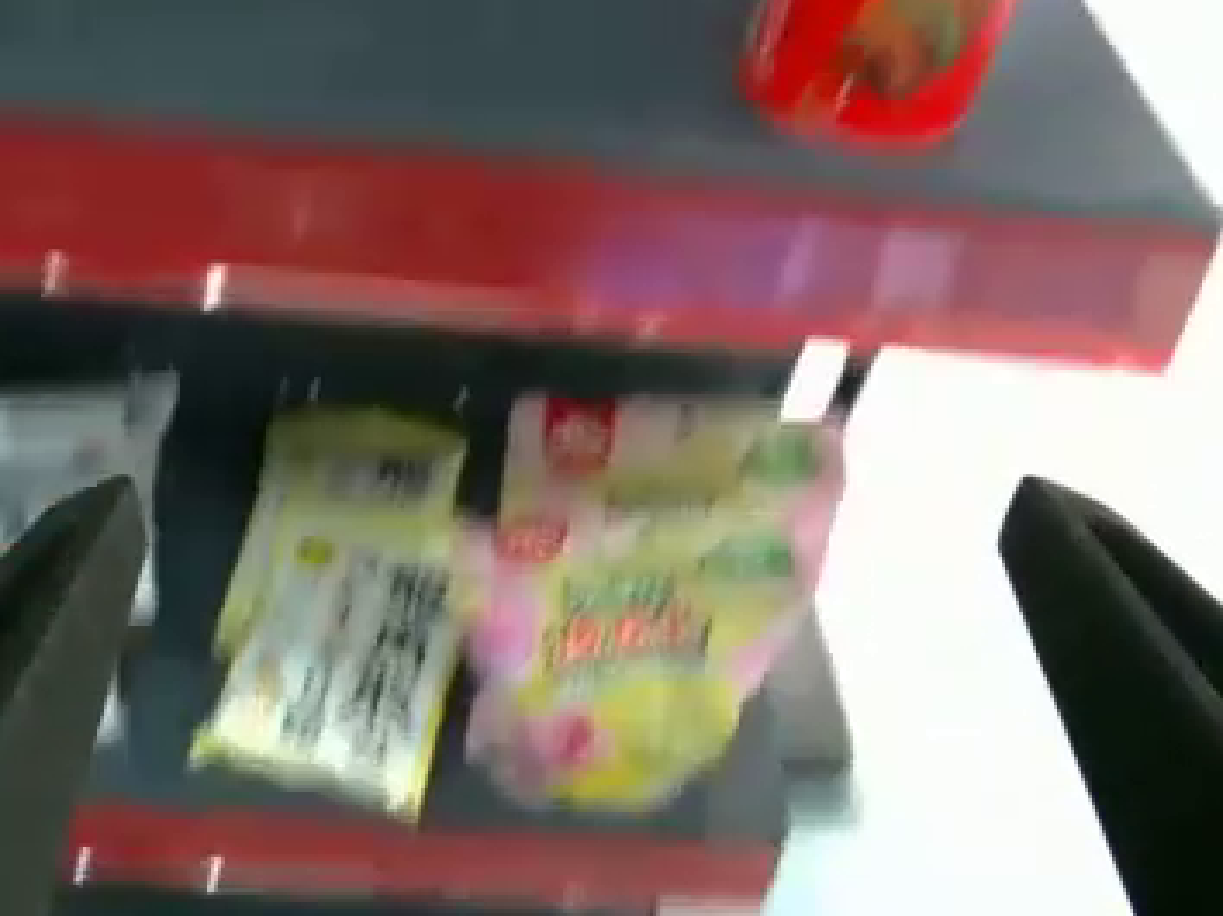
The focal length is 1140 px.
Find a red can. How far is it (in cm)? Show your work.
Pixel: (886, 5)
Opposite edges: (751, 38), (1000, 38)
Size in pixels = 1000 − 751 = 249 px
Actual size ≈ 6.1 cm
Distance from the camera = focal length × actual size ÷ size in pixels = 1140 × 6.1 ÷ 249 = 27.9 cm
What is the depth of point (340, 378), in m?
0.767
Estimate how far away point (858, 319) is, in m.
0.308
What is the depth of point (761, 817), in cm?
65.6
